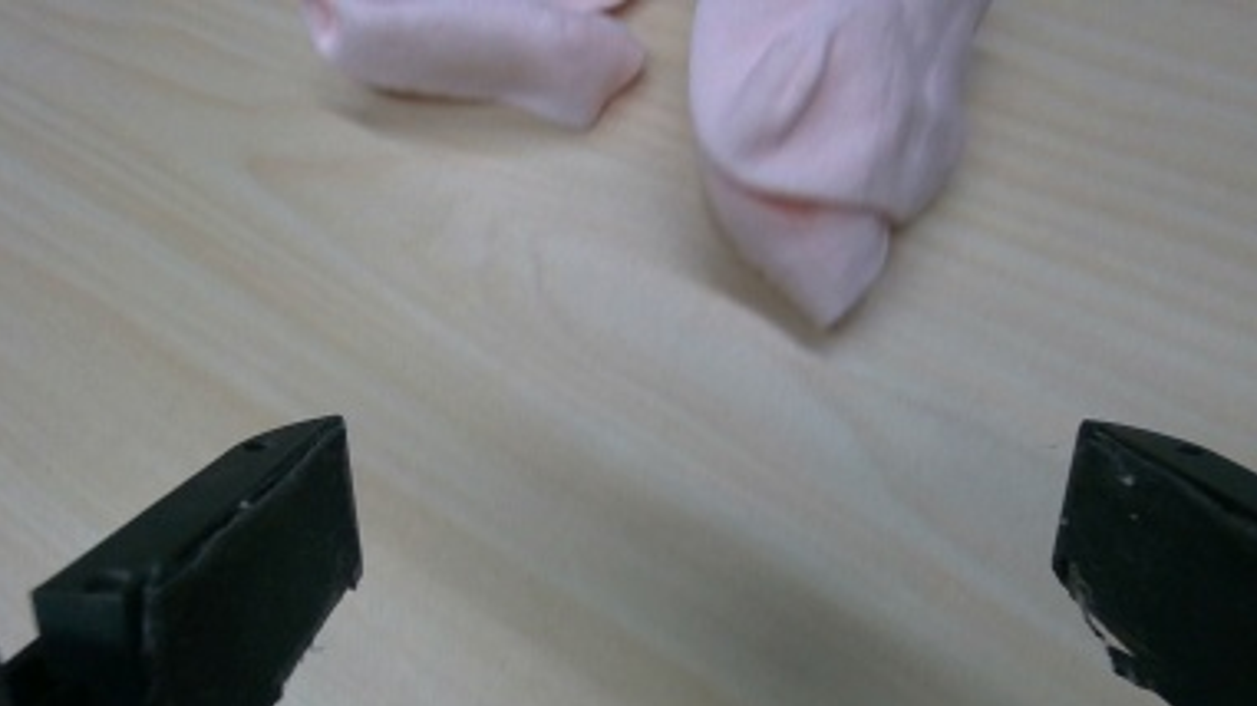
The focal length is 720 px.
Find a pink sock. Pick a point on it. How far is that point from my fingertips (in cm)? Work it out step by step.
Where the fingertips would meet: at (695, 437), depth ≈ 11.2 cm
Pink sock: at (826, 77), depth ≈ 14.2 cm
Ahead = object depth - fingertip depth = 14.2 - 11.2 = 3.0 cm
Right of the fingertips ≈ 2.9 cm
Down from the fingertips ≈ -7.0 cm
Total distance = √(ahead² + right² + down²) = √(3.0² + 2.9² + (-7.0)²) = 8.1 cm
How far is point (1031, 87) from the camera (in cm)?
17.8
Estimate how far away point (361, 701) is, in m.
0.147
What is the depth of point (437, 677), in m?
0.147
